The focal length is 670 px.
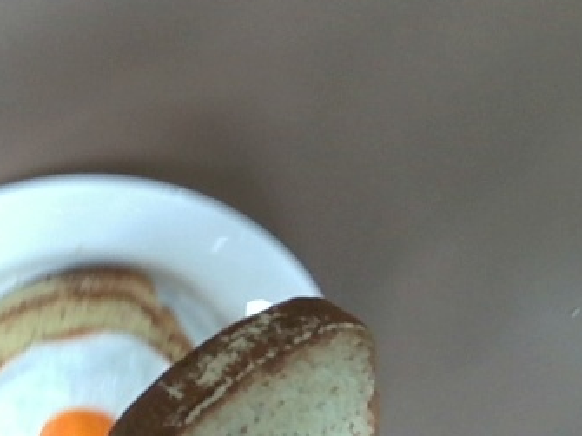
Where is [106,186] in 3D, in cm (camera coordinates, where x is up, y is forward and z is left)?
(1.1, 22.8, 6.4)

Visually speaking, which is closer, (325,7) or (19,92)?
(19,92)

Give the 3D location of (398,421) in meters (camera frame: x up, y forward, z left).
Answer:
(-0.107, 0.355, -0.056)

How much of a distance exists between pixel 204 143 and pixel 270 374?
0.409 feet

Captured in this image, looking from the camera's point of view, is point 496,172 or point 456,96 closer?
point 456,96

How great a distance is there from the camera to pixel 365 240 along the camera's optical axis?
313 millimetres

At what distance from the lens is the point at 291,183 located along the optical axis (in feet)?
0.95

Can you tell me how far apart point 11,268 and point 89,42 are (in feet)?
0.29

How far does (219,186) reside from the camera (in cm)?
27.8

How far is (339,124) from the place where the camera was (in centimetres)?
29.0

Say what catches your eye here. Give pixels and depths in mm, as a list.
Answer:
- egg slice (46, 412): 242 mm

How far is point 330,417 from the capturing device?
0.19 meters

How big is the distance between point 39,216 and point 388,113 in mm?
152

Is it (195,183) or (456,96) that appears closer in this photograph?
(195,183)

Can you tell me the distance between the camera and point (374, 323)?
329 millimetres

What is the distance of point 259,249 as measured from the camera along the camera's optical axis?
0.25 meters

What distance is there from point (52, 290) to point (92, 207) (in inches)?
1.53

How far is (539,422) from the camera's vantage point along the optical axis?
15.55 inches
